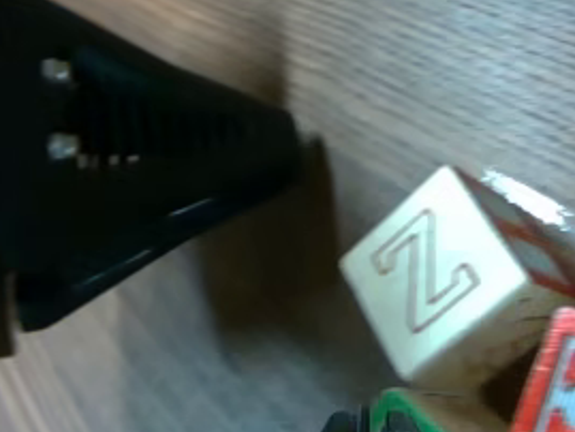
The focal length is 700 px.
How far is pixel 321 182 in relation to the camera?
188 mm

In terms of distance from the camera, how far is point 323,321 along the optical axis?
177 mm

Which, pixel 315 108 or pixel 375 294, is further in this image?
pixel 315 108

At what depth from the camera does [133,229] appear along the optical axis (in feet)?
0.543

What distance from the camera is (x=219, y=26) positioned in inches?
9.27

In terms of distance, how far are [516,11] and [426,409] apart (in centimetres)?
9.5

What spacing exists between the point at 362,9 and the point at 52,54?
0.082 metres

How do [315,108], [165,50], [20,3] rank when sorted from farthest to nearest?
[165,50]
[315,108]
[20,3]

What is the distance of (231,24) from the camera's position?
0.231 m

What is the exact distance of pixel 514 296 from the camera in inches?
4.44

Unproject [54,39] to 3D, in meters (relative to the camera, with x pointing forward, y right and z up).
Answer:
(0.163, -0.052, 0.040)

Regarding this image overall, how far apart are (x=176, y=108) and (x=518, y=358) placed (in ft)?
0.324

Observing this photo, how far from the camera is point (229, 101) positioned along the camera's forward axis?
0.586 feet

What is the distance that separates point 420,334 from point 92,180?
7.6 centimetres

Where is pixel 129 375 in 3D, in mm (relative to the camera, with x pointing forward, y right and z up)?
(225, -48, -49)

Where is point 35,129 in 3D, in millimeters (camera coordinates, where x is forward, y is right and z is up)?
(150, -51, 18)

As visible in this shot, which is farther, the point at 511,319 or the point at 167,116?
the point at 167,116

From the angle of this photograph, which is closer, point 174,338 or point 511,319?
point 511,319

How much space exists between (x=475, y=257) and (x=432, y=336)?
1.6cm

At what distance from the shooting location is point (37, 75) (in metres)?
0.156

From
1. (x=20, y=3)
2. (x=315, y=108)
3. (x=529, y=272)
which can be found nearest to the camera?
(x=529, y=272)

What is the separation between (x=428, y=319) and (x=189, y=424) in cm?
10.3

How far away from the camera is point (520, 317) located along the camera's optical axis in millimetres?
117
